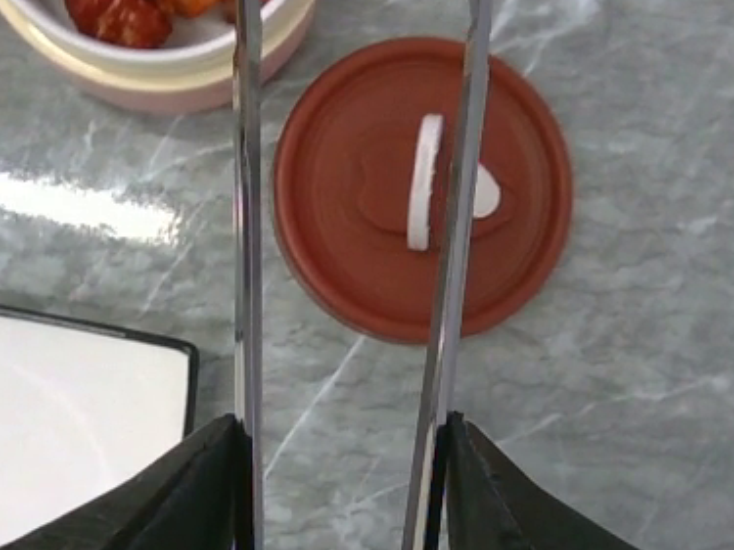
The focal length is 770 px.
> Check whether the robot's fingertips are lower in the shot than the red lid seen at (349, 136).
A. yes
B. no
A
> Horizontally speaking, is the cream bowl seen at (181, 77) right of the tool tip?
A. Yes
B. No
B
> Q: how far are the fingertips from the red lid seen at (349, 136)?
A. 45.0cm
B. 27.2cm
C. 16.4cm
C
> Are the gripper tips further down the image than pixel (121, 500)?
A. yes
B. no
B
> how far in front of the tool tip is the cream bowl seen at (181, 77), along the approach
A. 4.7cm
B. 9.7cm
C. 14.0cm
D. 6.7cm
C
